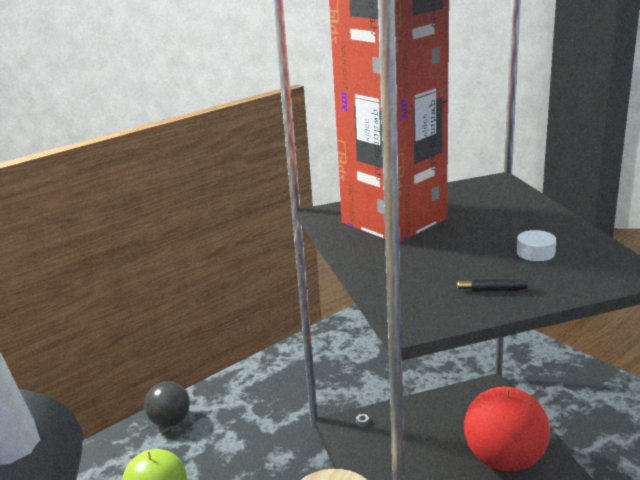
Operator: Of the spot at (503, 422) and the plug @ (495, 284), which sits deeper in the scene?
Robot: spot at (503, 422)
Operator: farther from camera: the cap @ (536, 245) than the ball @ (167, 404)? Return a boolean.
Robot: false
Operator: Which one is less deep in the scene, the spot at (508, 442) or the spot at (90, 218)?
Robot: spot at (508, 442)
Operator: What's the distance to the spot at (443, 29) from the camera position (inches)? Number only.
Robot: 24.1
